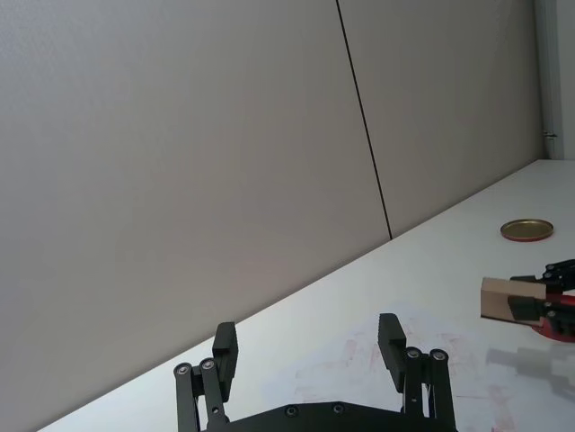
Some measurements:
[request] Let me know how far beyond the spot at pixel x=266, y=298 the spot at pixel x=407, y=125 sits along the viewing direction.
[A] 79 mm [B] 169 mm
[reply] [A]
[request] dist the spot at pixel x=303, y=28 to the spot at pixel x=486, y=216?
[A] 150 mm [B] 420 mm [C] 251 mm [D] 702 mm
[reply] [B]
[request] What depth does the camera see the spot at pixel x=161, y=418 at?
[A] 781 mm [B] 362 mm [C] 3627 mm [D] 1683 mm
[reply] [B]
[request] Estimate the camera's range to the spot at pixel x=56, y=128.
[A] 245 mm [B] 372 mm [C] 161 mm
[reply] [B]
